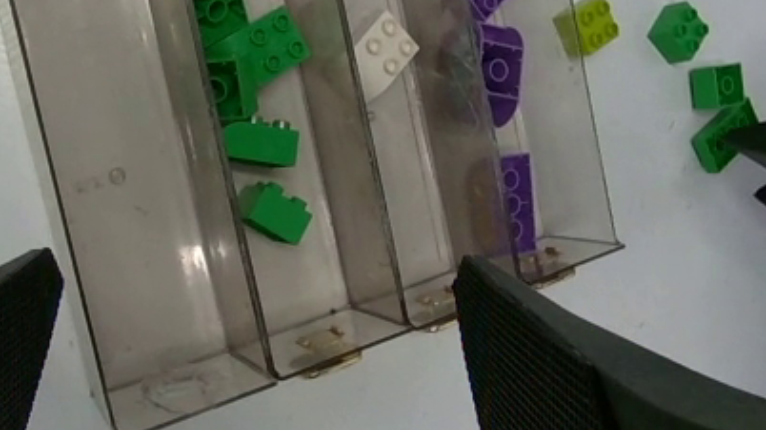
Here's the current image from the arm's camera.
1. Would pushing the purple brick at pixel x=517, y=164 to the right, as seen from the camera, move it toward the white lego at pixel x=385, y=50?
No
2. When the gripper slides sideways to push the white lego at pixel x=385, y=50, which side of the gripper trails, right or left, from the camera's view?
Left
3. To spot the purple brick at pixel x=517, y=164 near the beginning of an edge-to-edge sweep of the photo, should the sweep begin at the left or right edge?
Right
